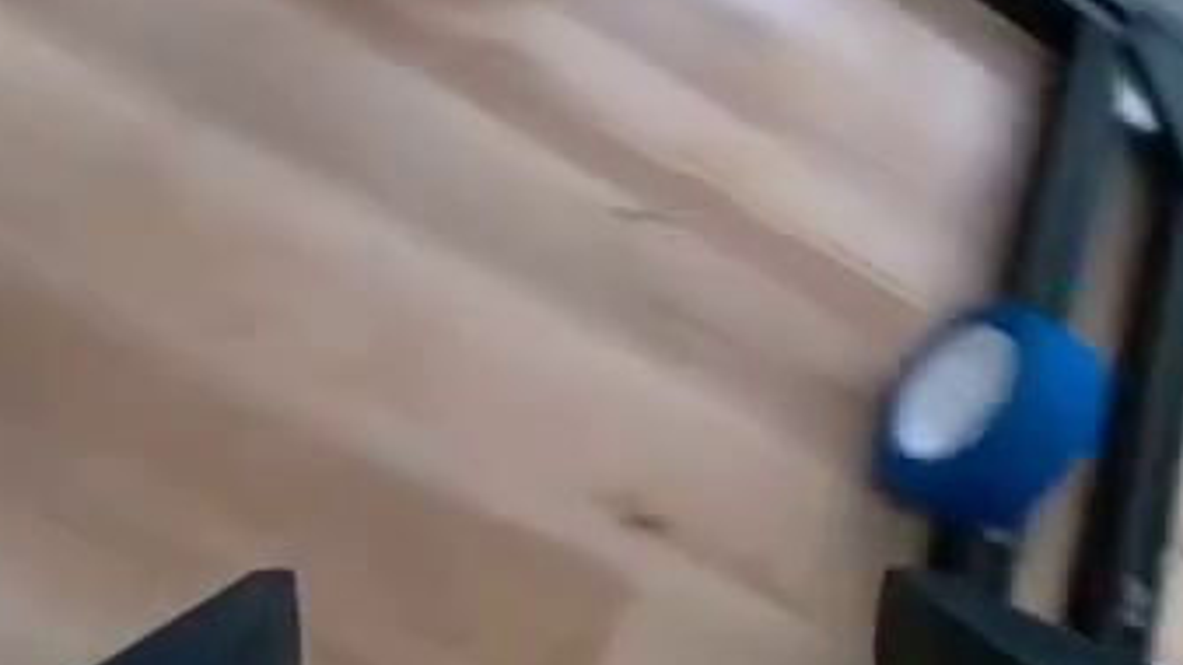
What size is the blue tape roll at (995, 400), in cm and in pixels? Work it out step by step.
Physical size: about 6.6 cm
Edges: (903, 506), (1068, 334)
Size in the image = sqrt((1068 - 903)^2 + (506 - 334)^2) = 238 px
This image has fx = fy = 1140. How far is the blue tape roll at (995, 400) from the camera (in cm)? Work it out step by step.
Distance from the camera = focal length * physical size / size in the image = 1140 * 6.6 / 238 = 31.6 cm
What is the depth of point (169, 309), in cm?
28.2
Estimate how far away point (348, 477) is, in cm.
29.1
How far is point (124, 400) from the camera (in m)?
0.27
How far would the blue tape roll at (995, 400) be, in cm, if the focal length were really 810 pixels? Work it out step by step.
Distance from the camera = focal length * physical size / size in the image = 810 * 6.6 / 238 = 22.5 cm
